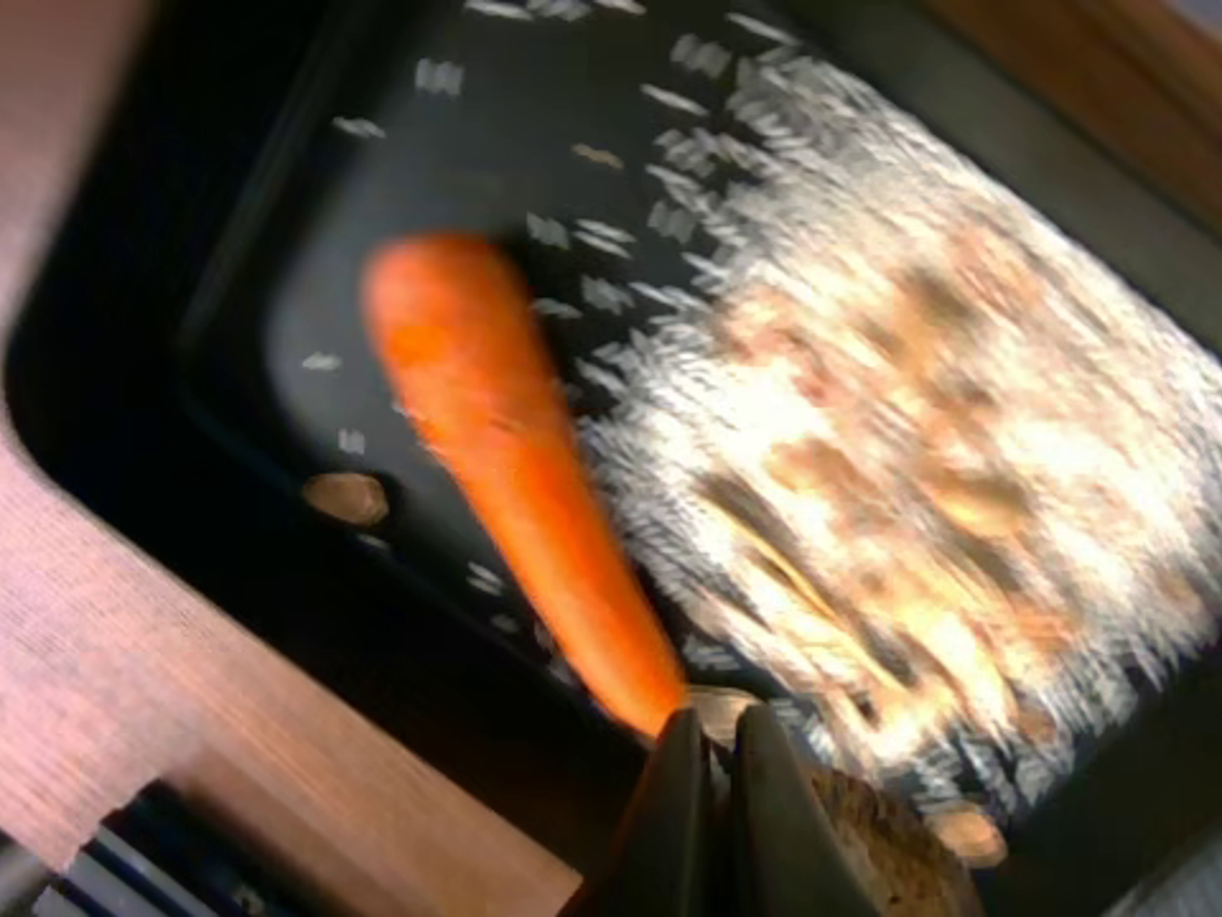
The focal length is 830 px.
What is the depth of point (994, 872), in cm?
21.3
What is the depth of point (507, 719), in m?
0.21
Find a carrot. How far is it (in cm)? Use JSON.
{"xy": [462, 352], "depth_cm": 17.4}
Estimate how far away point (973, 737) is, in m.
0.21
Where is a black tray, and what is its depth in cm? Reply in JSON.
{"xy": [174, 424], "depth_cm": 21.4}
